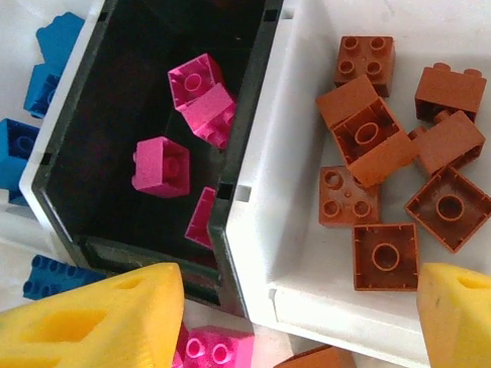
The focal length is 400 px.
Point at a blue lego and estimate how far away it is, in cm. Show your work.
Location: (57, 37)
Edges: (45, 61), (66, 12)
Apparent size = sqrt((66 - 45)^2 + (61 - 12)^2) = 53 px
Actual size ≈ 3.9 cm
Distance from the camera = focal length * actual size / apparent size = 400 * 3.9 / 53 = 29.4 cm
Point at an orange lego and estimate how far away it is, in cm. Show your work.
Location: (369, 56)
Edges: (337, 58), (393, 67)
Apparent size = sqrt((393 - 337)^2 + (67 - 58)^2) = 57 px
Actual size ≈ 3.3 cm
Distance from the camera = focal length * actual size / apparent size = 400 * 3.3 / 57 = 23.2 cm
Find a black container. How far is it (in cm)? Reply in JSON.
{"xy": [164, 17], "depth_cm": 27.0}
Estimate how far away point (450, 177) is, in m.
0.199
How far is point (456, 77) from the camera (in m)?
0.203
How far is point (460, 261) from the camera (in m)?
0.203
